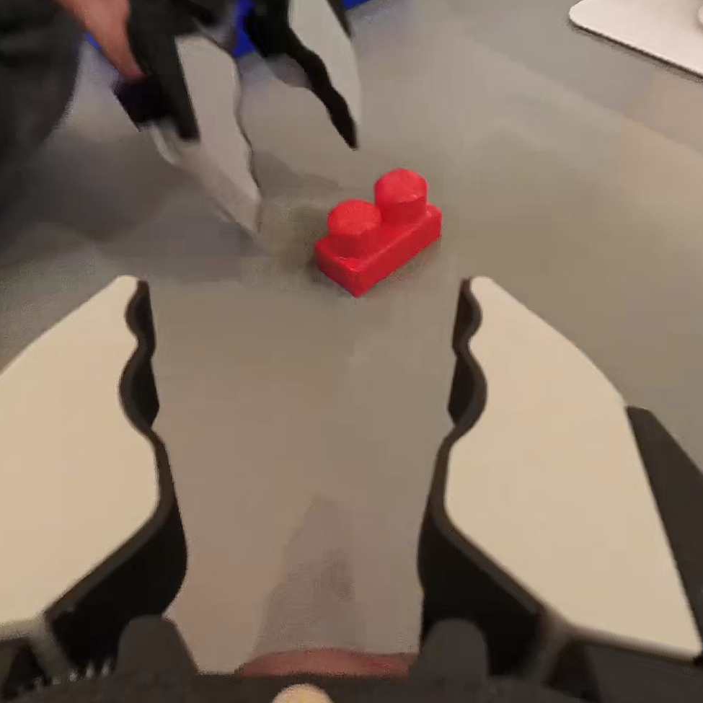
[INFO] depth at the spot at (544, 195): 13 inches
[INFO] front-most of the spot at (623, 664), the spot at (666, 25): the spot at (623, 664)
[INFO] the spot at (441, 363) to the spot at (666, 25) dist: 14 inches
[INFO] the spot at (256, 603) camera range: 8 inches
[INFO] spatial distance the spot at (623, 664) to the spot at (544, 195): 12 inches
[INFO] less depth (the spot at (558, 696) vs the spot at (441, 363)): the spot at (558, 696)
[INFO] the spot at (158, 94) distance to camera: 10 inches
[INFO] Distance (the spot at (256, 603), the spot at (158, 94)): 8 inches
